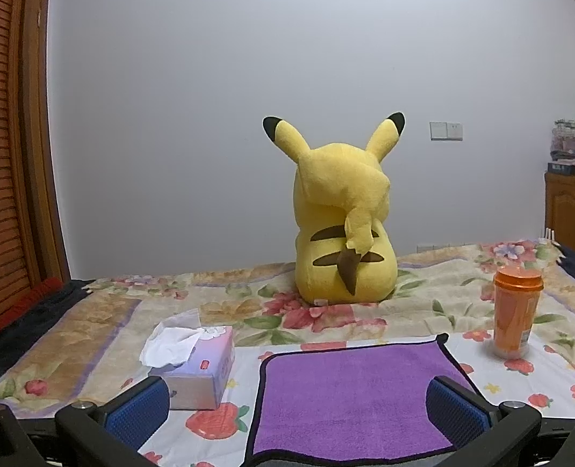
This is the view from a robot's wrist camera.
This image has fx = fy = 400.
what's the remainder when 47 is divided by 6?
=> 5
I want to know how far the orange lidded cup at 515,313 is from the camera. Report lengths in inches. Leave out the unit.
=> 20.2
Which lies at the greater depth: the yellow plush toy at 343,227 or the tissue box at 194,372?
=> yellow plush toy
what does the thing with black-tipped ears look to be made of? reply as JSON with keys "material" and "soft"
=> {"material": "plush fabric", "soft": true}
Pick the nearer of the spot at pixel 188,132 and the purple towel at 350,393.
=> purple towel at 350,393
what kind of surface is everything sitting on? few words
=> a floral-patterned cloth
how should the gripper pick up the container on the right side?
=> Close gently around the middle of its body and keep it upright in case there's something inside.
